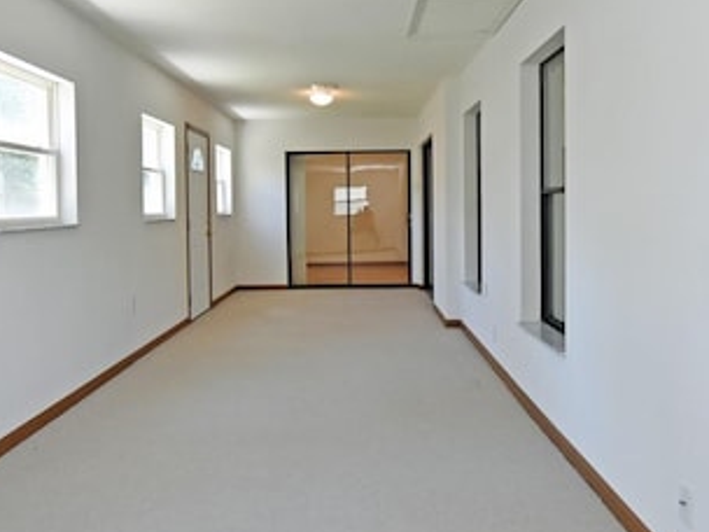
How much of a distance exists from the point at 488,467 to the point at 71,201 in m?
2.92

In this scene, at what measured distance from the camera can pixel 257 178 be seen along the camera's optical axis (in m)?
9.95

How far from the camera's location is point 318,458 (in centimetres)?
343

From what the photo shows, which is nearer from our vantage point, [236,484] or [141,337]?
[236,484]

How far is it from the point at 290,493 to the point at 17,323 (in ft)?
5.74

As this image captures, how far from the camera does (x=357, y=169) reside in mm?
10421

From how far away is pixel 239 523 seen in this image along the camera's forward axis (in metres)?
2.73

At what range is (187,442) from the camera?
3.69 m

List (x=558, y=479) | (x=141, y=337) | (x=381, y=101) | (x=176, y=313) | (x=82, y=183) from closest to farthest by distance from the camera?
(x=558, y=479)
(x=82, y=183)
(x=141, y=337)
(x=176, y=313)
(x=381, y=101)

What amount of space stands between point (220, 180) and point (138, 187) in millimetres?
3542

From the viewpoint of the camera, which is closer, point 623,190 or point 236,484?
point 623,190

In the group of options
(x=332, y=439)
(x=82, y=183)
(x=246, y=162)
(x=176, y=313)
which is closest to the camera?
(x=332, y=439)

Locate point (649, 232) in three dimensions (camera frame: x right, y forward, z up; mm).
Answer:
(1005, 2411, 118)

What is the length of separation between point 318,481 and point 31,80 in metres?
2.81

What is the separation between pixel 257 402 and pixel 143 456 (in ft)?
3.41

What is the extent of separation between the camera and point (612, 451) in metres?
2.80

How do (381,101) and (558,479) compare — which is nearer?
(558,479)

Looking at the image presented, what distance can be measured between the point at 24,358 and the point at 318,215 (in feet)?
22.9

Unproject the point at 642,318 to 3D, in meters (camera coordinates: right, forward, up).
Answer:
(1.00, 2.48, -0.18)

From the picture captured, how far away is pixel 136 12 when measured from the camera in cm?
435

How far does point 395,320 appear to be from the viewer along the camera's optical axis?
7394 millimetres

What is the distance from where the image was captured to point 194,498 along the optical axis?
2.97m

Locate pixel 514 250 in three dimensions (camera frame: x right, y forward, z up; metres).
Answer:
(1.04, 4.60, 0.10)
